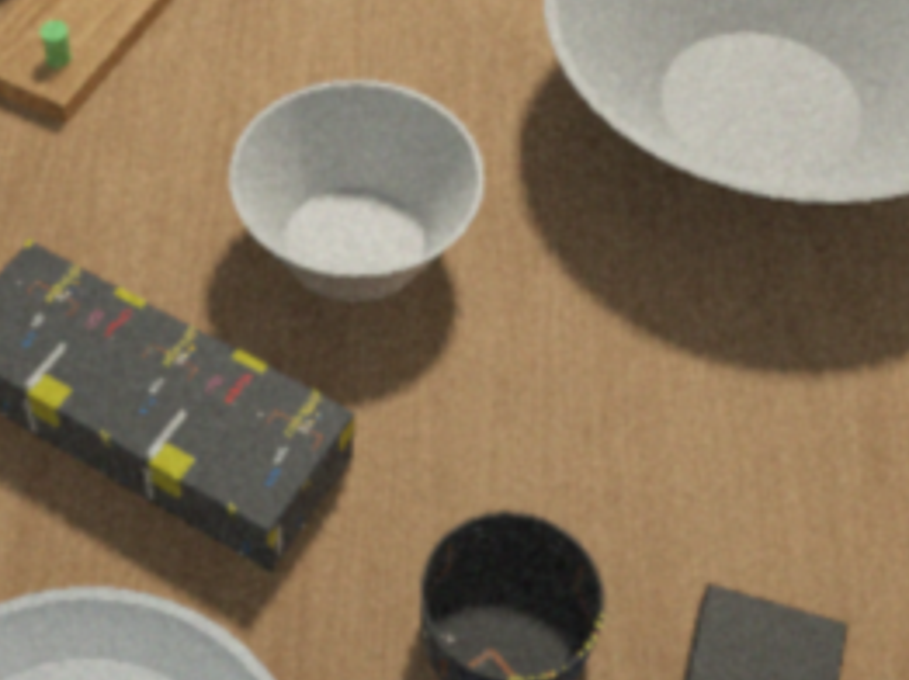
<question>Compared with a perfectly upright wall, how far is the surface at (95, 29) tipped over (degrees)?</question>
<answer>around 90°</answer>
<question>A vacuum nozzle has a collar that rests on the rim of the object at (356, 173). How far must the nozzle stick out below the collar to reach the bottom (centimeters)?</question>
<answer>around 4.5 centimeters</answer>
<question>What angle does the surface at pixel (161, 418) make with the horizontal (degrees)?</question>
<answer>around 0°</answer>
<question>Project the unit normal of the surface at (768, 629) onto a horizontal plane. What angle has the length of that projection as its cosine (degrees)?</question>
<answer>around 90°</answer>
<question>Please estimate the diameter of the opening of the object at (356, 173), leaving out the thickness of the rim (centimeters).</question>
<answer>around 10.0 centimeters</answer>
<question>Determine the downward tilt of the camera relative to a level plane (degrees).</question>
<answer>around 56°</answer>
